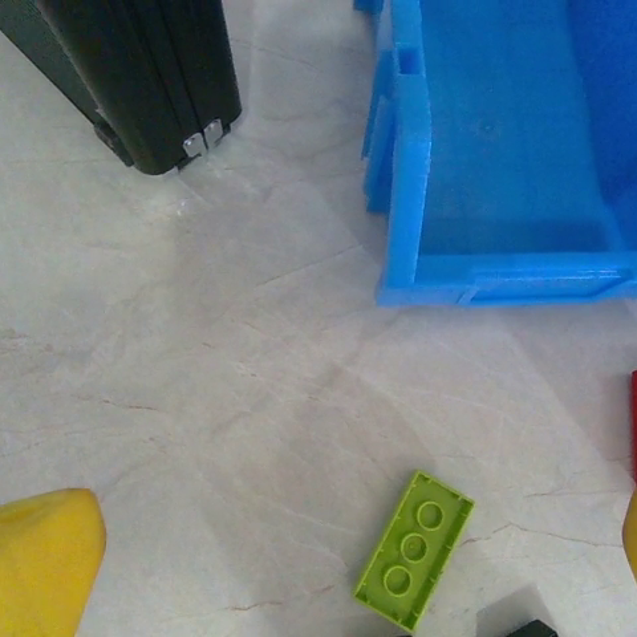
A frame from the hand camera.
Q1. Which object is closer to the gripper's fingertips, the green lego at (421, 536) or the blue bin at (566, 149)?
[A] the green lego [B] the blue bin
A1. [A] the green lego

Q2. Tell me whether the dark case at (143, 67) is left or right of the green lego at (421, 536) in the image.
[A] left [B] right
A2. [A] left

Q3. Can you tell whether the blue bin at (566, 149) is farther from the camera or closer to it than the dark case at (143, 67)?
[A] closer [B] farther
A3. [B] farther

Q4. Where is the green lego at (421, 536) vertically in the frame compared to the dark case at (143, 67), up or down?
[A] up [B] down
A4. [B] down

